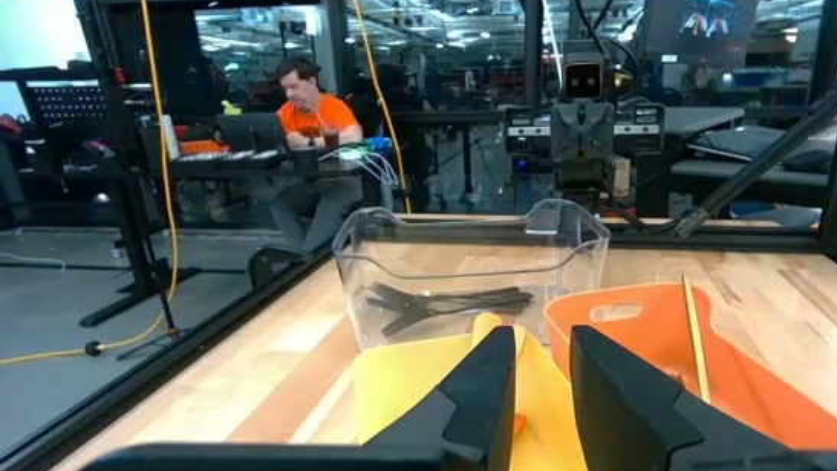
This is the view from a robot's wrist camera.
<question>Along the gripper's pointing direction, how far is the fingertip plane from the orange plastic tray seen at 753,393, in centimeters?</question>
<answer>Estimated 20.5 cm.</answer>
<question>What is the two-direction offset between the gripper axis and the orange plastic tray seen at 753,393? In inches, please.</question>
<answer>Shift 6.9 in right and 6.2 in down.</answer>
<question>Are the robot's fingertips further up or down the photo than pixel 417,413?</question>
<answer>In the photo, the robot's fingertips appear further up.</answer>
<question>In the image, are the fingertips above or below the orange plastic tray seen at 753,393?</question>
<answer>The fingertips appear above the orange plastic tray seen at 753,393 in the image.</answer>
